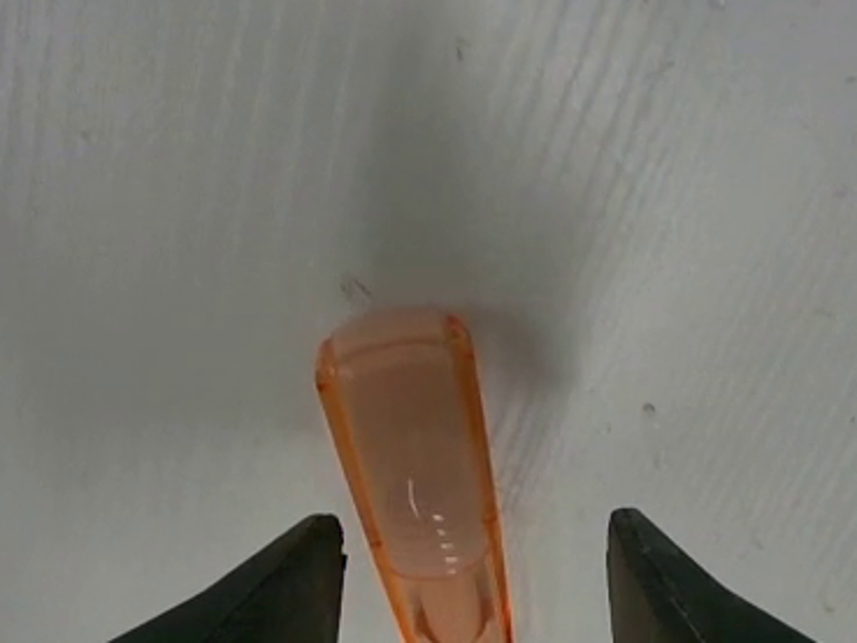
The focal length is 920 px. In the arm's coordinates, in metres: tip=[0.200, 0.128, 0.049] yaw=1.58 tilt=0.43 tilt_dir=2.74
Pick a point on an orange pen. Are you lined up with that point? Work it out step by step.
Orange pen: pixel (395, 372)
Going straight down, the gripper lands at: (460, 482)
Error right in the picture ≈ -0.010 m
Error up in the picture ≈ 0.022 m
Picture right, in the arm's axes = (cos(yaw), sin(yaw)) = (cos(1.58), sin(1.58)) = (-0.009, 1.000)
Picture up, in the arm's axes = (-sin(yaw), cos(yaw)) = (-1.000, -0.009)
Move = error right × picture right + error up × picture up = -0.010 × (-0.009, 1.000) + 0.022 × (-1.000, -0.009) = (-0.022, -0.010) m
Goal = tip + move = (0.200, 0.128) + (-0.022, -0.010) = (0.178, 0.118) m
Length of the move = √((-0.022)² + (-0.010)²) = 0.024 m
Lined up (within 0.02 m)? 0.024 ≥ 0.02, so no
